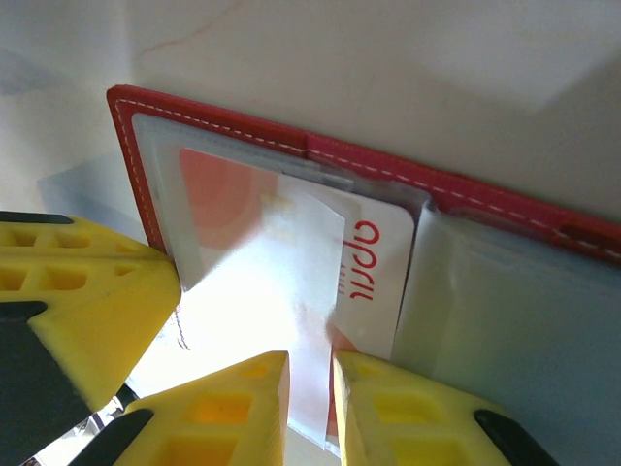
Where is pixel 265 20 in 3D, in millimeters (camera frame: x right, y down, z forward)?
(-7, -36, 65)

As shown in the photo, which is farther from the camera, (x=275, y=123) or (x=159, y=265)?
(x=159, y=265)

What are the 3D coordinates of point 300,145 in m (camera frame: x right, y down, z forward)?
(-0.002, -0.017, 0.072)

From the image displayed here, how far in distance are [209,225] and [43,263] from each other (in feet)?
0.149

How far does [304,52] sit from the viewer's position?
2.50 inches

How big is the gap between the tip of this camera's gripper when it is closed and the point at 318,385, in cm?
1.6

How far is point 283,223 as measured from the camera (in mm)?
83

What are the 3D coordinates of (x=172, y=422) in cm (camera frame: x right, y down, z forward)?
(-2.2, 3.0, 6.0)

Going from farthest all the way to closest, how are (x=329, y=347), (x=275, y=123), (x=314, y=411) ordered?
(x=314, y=411) > (x=329, y=347) > (x=275, y=123)

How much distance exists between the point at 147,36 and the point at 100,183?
7.0 centimetres

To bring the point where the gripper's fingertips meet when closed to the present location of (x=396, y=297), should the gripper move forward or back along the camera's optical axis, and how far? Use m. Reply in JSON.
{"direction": "back", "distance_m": 0.019}

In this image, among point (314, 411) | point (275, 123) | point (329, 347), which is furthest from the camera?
point (314, 411)

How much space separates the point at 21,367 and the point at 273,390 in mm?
62

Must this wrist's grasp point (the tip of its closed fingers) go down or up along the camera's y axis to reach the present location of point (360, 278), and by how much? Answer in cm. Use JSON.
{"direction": "up", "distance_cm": 2.4}

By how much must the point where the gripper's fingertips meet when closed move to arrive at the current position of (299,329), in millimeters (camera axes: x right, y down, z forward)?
(-4, -9, 4)

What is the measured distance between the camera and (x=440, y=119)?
0.183 feet

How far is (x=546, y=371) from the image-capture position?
6.3 cm

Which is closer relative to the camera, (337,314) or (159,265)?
(337,314)

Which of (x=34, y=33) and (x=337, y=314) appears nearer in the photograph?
(x=337, y=314)

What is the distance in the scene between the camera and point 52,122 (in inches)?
5.31

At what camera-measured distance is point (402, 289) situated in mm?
73

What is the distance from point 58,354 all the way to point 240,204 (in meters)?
0.056

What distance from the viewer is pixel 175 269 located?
120 mm

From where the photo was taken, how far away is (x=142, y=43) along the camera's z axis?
8.6 cm

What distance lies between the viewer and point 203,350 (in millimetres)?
145

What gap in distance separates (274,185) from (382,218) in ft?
0.080
